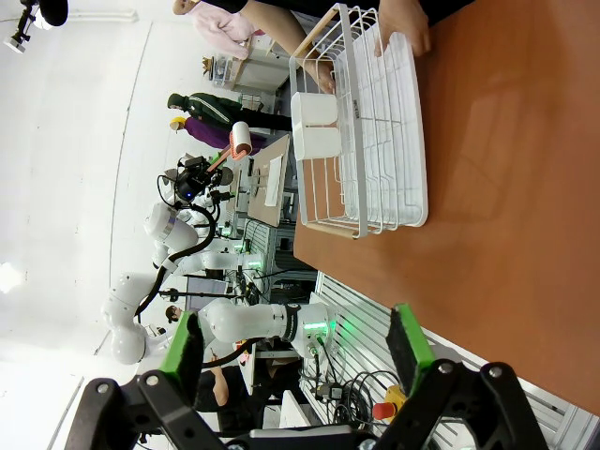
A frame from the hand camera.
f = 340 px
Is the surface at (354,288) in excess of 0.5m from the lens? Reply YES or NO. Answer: YES
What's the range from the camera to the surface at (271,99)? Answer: 4.73m
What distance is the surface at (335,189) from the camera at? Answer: 1.06m
